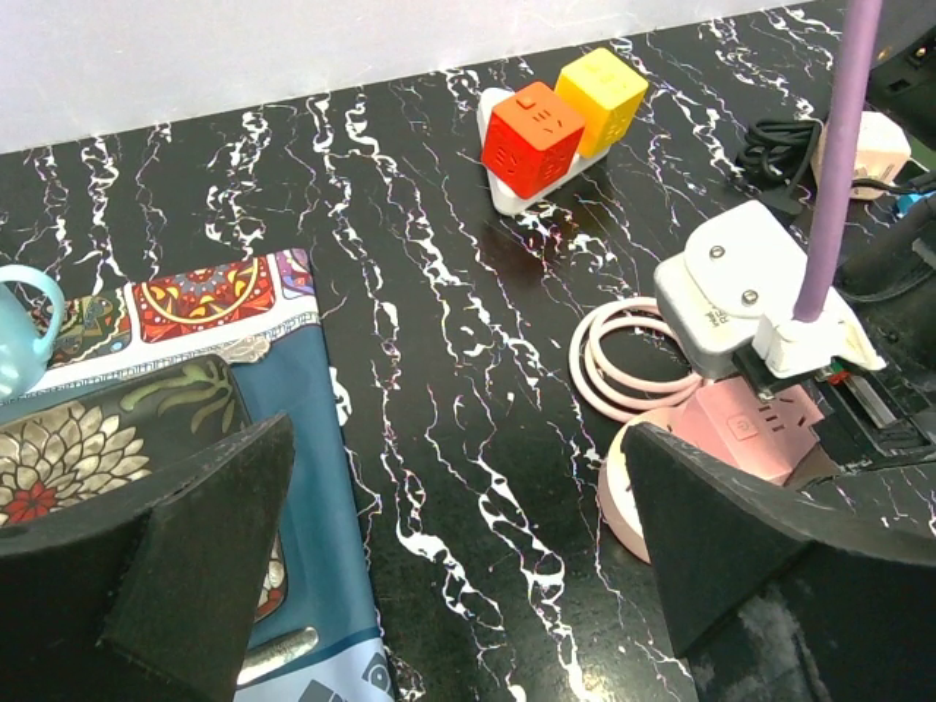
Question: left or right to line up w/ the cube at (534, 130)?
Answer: Right!

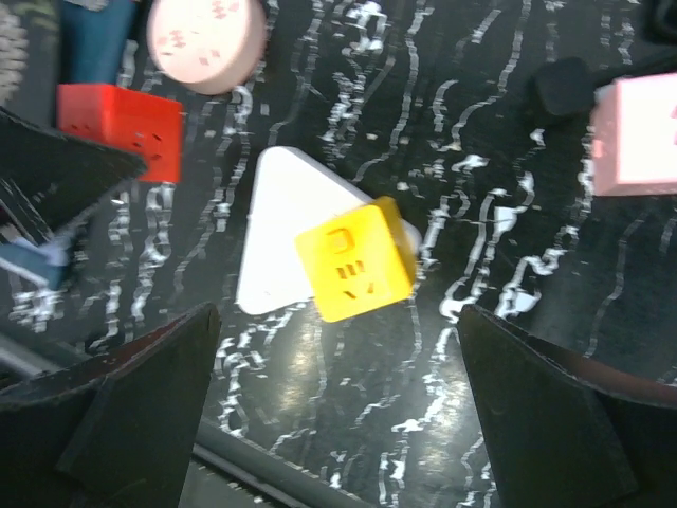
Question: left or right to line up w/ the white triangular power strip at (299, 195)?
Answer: Left!

